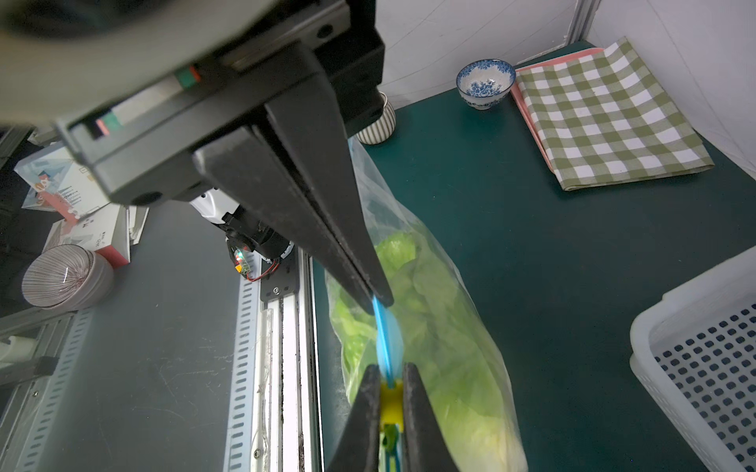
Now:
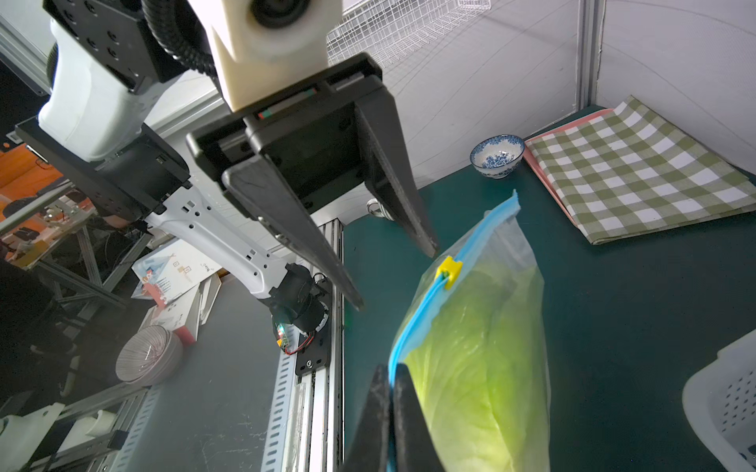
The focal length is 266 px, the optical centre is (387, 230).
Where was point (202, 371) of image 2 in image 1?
[144, 294]
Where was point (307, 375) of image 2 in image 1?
[274, 301]
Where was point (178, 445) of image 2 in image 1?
[128, 369]
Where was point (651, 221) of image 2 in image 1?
[617, 173]
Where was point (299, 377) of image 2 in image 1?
[265, 303]
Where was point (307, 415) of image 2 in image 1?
[277, 339]
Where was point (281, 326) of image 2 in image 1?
[239, 251]
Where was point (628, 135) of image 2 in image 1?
[612, 81]
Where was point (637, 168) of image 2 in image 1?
[614, 119]
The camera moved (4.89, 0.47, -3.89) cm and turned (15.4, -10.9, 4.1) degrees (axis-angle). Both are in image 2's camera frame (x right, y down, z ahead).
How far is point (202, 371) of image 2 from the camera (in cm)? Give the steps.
Match in image 1: (144, 294)
Lens distortion: small, but non-square pixels can throw off triangulation
Depth ≈ 61.3 cm
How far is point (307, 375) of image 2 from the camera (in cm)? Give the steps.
Match in image 1: (274, 301)
Lens distortion: small, but non-square pixels can throw off triangulation
Depth ≈ 49.4 cm
